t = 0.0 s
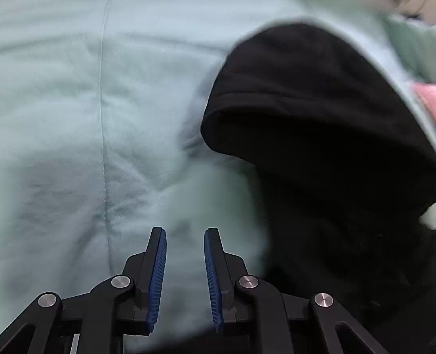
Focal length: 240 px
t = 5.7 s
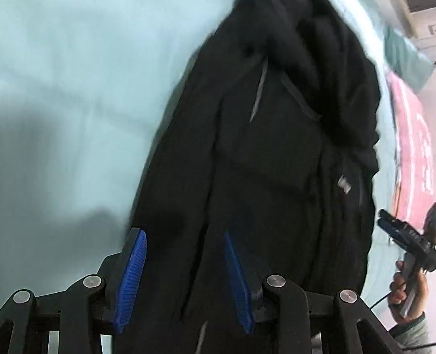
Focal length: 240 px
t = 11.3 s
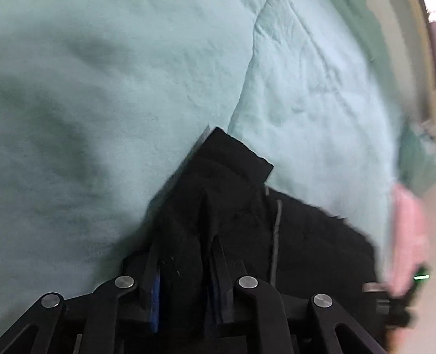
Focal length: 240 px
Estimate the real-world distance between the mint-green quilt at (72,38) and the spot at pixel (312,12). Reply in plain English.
The spot at pixel (312,12) lies at a distance from the mint-green quilt at (72,38) of about 35.9cm.
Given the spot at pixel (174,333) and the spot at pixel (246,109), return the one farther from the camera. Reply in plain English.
Comparing the spot at pixel (174,333) with the spot at pixel (246,109), the object at greater depth is the spot at pixel (246,109).
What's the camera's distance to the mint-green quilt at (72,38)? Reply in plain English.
The distance between the lens and the mint-green quilt at (72,38) is 8.9cm.
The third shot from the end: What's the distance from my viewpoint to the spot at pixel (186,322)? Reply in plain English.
The camera is separated from the spot at pixel (186,322) by 12.8cm.
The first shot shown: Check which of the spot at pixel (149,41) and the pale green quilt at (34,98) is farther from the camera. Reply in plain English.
Between the spot at pixel (149,41) and the pale green quilt at (34,98), the more distant from the lens is the spot at pixel (149,41).
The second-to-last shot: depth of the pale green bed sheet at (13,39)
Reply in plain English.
The range from the camera to the pale green bed sheet at (13,39) is 10.7cm.
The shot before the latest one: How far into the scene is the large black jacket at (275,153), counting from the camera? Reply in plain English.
The estimated depth of the large black jacket at (275,153) from the camera is 25.4cm.
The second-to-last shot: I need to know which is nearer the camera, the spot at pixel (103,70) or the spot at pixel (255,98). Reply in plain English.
For the spot at pixel (103,70) versus the spot at pixel (255,98), closer to the camera is the spot at pixel (103,70).
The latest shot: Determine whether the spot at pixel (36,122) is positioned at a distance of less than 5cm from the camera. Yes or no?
no
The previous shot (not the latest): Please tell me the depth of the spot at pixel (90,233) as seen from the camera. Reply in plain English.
The range from the camera to the spot at pixel (90,233) is 14.9cm.
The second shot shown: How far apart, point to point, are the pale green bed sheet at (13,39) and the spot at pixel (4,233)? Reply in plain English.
From the pale green bed sheet at (13,39) to the spot at pixel (4,233) it is 13.9cm.
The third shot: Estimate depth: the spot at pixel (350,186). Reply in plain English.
In camera coordinates, the spot at pixel (350,186) has a depth of 34.4cm.
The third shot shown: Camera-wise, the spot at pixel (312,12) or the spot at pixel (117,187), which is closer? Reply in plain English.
Weighing the spot at pixel (312,12) against the spot at pixel (117,187) for camera distance, the nearer is the spot at pixel (117,187).
